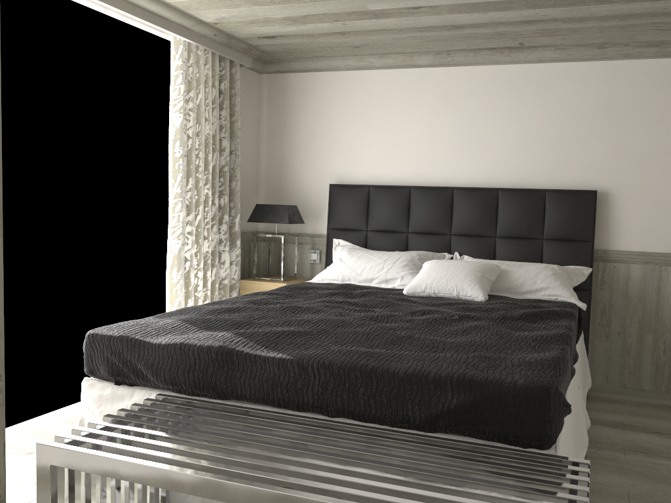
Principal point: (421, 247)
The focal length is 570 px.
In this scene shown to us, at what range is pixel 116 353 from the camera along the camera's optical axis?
2662 millimetres

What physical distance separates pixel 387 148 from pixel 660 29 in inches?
95.8

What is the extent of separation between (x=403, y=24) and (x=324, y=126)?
1.52 m

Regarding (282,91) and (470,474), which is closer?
(470,474)

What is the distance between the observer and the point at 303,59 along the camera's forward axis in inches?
212

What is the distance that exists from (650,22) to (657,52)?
54cm

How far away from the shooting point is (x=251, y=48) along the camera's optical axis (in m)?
4.98

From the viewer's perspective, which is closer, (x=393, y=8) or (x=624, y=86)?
(x=393, y=8)

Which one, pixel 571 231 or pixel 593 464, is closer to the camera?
pixel 593 464

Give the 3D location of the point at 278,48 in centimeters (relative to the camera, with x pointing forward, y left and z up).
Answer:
(506, 126, 176)

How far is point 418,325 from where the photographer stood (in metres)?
3.08

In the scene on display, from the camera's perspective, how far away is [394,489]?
1744 millimetres

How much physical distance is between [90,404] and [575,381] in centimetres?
253

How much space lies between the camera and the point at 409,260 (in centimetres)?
472

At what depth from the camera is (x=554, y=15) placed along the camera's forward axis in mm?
3960

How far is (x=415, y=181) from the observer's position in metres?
5.23

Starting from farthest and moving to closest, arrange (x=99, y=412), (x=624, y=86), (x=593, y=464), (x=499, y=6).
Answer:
(x=624, y=86)
(x=499, y=6)
(x=593, y=464)
(x=99, y=412)

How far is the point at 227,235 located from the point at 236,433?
10.3 ft

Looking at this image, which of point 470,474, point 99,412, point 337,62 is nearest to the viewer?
point 470,474

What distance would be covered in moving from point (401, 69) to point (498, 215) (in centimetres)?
162

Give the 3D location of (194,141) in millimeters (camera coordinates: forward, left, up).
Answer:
(4593, 1816, 852)

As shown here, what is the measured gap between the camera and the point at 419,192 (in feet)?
16.8

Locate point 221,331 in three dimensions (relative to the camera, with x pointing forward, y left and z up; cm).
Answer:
(283, 99, -42)
